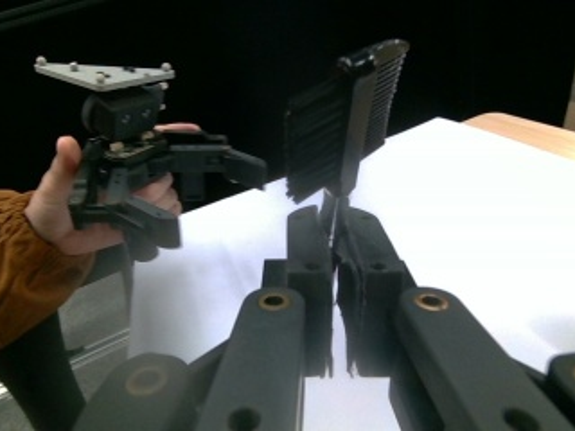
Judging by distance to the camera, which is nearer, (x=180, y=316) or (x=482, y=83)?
(x=180, y=316)

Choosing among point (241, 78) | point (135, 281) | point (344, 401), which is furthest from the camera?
point (241, 78)

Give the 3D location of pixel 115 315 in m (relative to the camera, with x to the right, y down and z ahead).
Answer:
(-0.661, 0.385, 1.514)

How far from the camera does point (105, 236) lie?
0.335 metres

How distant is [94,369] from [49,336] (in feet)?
3.124

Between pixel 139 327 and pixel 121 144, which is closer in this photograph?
pixel 121 144

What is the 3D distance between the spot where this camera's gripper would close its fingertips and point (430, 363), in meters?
0.058

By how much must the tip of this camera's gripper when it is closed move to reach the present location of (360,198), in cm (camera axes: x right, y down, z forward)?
(7.8, -2.7, 35.9)

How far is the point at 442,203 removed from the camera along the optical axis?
16.35 inches

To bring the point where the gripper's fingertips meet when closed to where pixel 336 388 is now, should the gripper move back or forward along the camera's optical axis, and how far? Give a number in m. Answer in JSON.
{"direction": "forward", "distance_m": 0.154}

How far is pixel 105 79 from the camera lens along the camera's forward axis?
281 millimetres

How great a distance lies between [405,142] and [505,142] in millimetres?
133

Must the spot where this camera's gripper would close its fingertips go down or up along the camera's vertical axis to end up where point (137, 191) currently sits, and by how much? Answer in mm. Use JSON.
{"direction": "up", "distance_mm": 26}

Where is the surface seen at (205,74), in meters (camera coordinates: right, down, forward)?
(-0.198, -0.344, 0.951)

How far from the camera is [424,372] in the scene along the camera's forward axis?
0.060m

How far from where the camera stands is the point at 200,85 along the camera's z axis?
0.958 metres

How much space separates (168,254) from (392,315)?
17.20 inches

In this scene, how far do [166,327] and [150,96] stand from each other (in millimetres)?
207

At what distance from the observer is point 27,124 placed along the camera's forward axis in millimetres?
892

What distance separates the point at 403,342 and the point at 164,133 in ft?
0.998

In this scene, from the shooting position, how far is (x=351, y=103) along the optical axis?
8.4cm

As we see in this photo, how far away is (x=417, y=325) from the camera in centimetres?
6.5

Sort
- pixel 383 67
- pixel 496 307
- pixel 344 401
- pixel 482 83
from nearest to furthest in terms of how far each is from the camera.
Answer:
1. pixel 383 67
2. pixel 344 401
3. pixel 496 307
4. pixel 482 83

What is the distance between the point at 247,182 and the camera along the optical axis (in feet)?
1.048

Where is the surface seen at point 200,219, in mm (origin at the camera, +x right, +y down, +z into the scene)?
(-118, 6, 533)

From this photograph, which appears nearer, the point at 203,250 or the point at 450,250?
the point at 450,250

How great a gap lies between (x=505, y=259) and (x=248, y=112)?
31.88 inches
